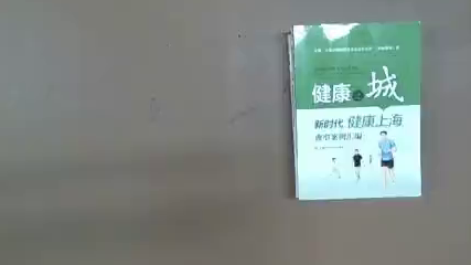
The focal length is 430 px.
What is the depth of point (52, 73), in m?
0.62
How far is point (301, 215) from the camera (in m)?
0.65
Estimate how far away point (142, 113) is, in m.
0.63
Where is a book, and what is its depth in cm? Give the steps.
Location: (354, 72)
Opposite edges: (353, 23), (356, 197)
Apparent size = √((356 − 353)² + (197 − 23)²) = 174 px
Real size ≈ 24.0 cm
Depth = focal length × real size / apparent size = 430 × 24.0 / 174 = 59.3 cm
